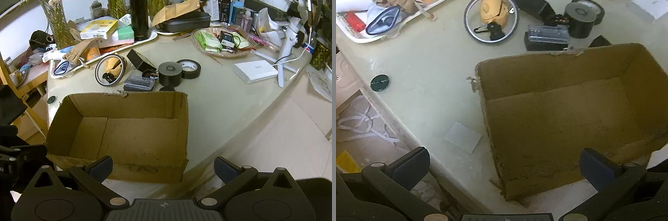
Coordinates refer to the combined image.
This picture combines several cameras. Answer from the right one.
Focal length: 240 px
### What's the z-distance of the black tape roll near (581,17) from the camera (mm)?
Depth: 375 mm.

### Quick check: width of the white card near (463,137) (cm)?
About 2.6 cm across.

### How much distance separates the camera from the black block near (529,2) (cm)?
37.7 cm.

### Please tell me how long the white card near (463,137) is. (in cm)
I'd put the white card near (463,137) at 4.0 cm.

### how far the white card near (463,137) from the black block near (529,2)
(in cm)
approx 24.8 cm

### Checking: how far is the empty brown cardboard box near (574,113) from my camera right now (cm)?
Approximately 30.2 cm.

